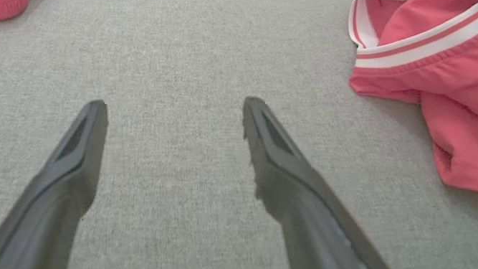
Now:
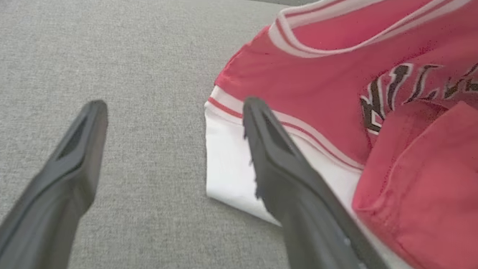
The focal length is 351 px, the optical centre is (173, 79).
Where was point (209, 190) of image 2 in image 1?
hidden
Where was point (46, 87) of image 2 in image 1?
[117, 68]
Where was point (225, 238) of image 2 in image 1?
hidden
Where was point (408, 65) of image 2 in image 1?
moved
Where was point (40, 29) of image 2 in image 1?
[102, 13]
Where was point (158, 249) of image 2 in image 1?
[244, 220]
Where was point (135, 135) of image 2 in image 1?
[209, 113]
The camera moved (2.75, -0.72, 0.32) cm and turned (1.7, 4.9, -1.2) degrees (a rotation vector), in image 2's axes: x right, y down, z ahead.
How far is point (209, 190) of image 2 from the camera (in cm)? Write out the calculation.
In image 1: hidden, so can't triangulate
Estimated depth ≈ 20.5 cm
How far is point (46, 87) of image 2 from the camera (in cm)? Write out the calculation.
In image 1: (117, 68)
Lens distortion: small
Without the rotation = (117, 68) rotated by (-1.7, -4.9, 1.2) degrees = (86, 77)
Shift in x = 86 - 46 = 40 px
Pixels from centre = 86 - 173 = -87 px
Depth = (focal length · move right - pixels from centre · move ahead) / shift = (351 · 2.75 - (-87) · 0.32) / 40 = (965.25 - (-27.84)) / 40 = 993.09 / 40 = 24.8 cm
